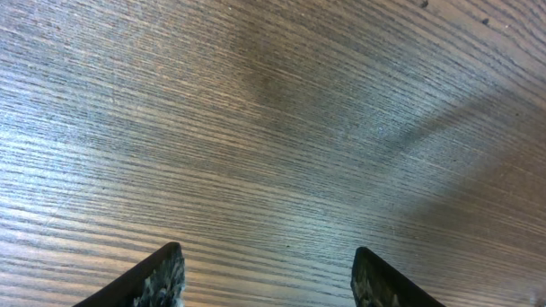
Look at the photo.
[request] Where along the depth axis is the point at <541, 177>, counting from the camera? Tell me briefly.
[reply] 0.168 metres from the camera.
[request] Estimate the distance between the camera and the point at <206, 23>. Tell me briefly.
[reply] Roughly 0.097 metres.
[request] Looking at this photo, what's the depth of the point at <126, 135>? Tell me briefly.
[reply] I'd say 0.108 metres.
[request] Please report the distance between the lens and the point at <357, 74>. Tell me briefly.
[reply] I'd say 0.116 metres.
